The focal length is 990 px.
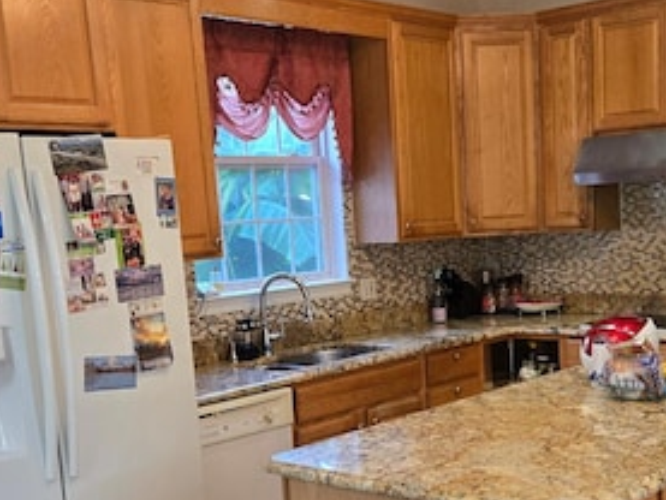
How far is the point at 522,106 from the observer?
5.01 meters

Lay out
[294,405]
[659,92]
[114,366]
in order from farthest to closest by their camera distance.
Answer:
1. [659,92]
2. [294,405]
3. [114,366]

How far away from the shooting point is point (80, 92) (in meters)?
3.26

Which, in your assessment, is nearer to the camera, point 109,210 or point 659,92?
point 109,210

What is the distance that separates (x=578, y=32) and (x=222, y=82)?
175cm

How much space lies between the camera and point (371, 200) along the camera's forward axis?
16.0ft

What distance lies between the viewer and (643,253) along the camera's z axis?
4963mm

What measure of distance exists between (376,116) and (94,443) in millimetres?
2401

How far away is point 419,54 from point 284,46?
706mm

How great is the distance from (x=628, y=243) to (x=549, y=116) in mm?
773

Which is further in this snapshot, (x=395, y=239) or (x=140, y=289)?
(x=395, y=239)

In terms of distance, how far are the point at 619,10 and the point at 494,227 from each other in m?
1.19

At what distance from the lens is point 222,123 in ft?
14.3

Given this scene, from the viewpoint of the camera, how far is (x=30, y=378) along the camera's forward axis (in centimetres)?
280

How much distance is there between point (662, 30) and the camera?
14.8 feet

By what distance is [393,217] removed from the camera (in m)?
4.77

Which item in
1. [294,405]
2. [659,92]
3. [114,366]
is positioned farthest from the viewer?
[659,92]

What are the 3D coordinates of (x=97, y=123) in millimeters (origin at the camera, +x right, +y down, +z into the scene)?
(-735, -389, 3302)

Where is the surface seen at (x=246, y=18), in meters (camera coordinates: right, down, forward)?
(-0.34, -0.93, 4.23)

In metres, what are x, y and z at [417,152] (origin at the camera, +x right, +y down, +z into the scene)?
(0.42, -0.46, 4.84)

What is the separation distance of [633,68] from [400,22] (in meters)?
1.12

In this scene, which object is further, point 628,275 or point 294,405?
point 628,275

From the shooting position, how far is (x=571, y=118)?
4.89 meters
